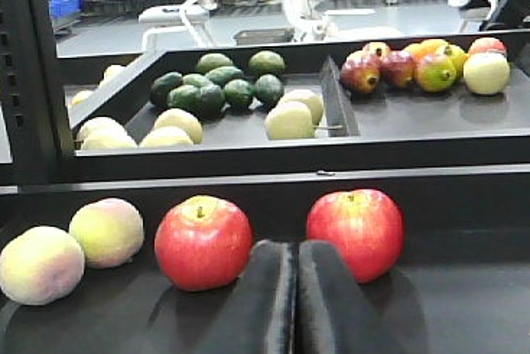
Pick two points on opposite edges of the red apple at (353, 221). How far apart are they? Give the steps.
Real size ≈ 9.7 cm
Opposite edges: (323, 195), (396, 259)
Size in pixels = √((396 - 323)² + (259 - 195)²) = 97 px
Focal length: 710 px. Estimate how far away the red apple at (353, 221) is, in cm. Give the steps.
Depth = focal length · real size / size in pixels = 710 · 9.7 / 97 = 71.0 cm
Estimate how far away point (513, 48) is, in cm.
156.0
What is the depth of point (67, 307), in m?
0.717
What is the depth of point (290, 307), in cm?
9.7
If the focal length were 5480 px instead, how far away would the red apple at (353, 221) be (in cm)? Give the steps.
Depth = focal length · real size / size in pixels = 5480 · 9.7 / 97 = 548.0 cm
